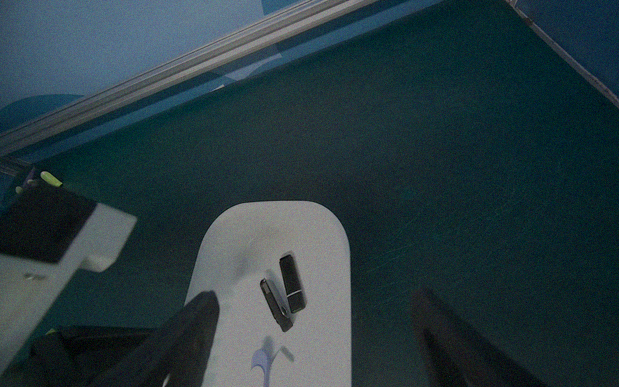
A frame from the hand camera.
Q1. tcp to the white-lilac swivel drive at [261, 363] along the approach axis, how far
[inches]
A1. About 2.5 in

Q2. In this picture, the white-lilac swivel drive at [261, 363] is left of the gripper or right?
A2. Left

